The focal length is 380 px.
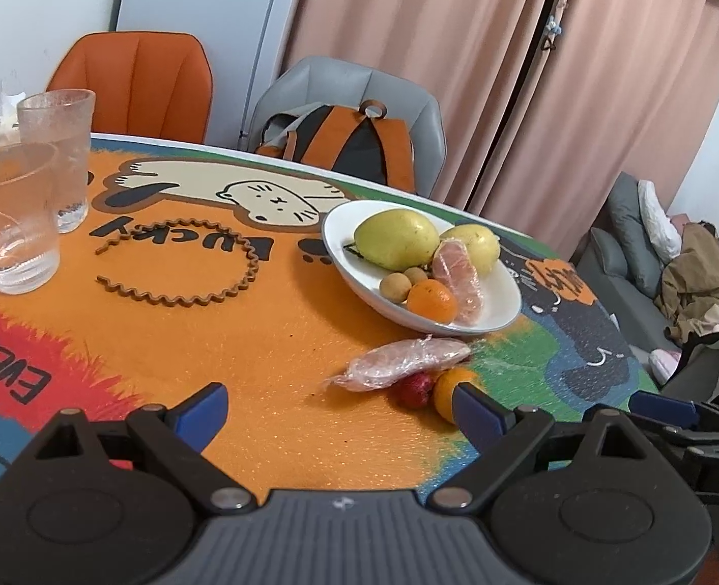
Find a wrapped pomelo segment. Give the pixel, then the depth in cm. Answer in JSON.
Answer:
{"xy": [457, 282], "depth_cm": 33.8}

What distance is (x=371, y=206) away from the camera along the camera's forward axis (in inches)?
16.18

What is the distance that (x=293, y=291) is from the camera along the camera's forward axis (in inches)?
12.53

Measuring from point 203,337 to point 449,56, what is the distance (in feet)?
5.171

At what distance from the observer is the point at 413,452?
22.9 cm

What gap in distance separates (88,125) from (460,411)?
0.354m

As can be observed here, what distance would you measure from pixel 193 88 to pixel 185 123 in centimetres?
10.0

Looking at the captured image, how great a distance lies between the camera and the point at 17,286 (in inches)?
7.99

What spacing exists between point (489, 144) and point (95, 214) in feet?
5.310

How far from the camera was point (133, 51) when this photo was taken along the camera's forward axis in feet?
2.462

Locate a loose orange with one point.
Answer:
[447, 388]

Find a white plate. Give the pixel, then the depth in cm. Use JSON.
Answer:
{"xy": [500, 308], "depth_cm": 35.1}

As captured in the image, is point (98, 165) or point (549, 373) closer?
point (549, 373)

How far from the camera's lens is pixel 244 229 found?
1.210 feet

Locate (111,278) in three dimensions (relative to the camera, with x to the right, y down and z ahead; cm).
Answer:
(-19.8, -1.2, 25.7)

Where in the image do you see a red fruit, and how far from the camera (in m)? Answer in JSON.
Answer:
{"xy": [415, 391], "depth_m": 0.246}

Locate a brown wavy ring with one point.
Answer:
(177, 268)

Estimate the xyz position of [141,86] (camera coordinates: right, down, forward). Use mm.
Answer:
(-591, -569, 799)

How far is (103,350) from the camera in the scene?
20.6cm

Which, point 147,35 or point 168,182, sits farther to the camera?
point 147,35

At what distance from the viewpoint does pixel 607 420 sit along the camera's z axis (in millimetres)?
77

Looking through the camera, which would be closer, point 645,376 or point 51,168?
point 51,168
